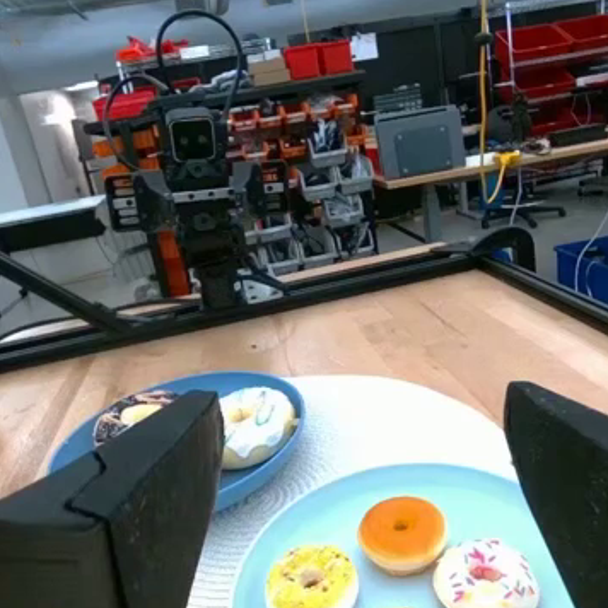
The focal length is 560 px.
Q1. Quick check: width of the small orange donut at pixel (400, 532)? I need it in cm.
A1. 4.9 centimetres

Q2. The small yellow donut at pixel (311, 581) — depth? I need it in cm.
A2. 28.8 centimetres

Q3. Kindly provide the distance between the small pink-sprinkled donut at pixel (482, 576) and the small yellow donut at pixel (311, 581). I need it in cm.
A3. 8.7 centimetres

